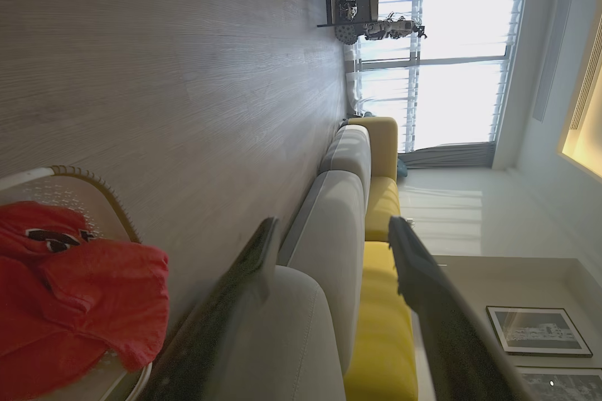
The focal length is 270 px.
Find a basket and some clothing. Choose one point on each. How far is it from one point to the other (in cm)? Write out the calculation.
Basket: pixel (87, 190), depth ≈ 31.4 cm
Clothing: pixel (71, 290), depth ≈ 29.2 cm
Offset across the image ≈ 11.3 cm
Depth offset = 31.4 − 29.2 = 2.2 cm
Straight-line distance = √(offset across the image² + depth offset²) = √(11.3² + 2.2²) = 11.5 cm
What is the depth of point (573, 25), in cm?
295.7
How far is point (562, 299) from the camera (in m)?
2.379
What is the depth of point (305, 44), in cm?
174.5
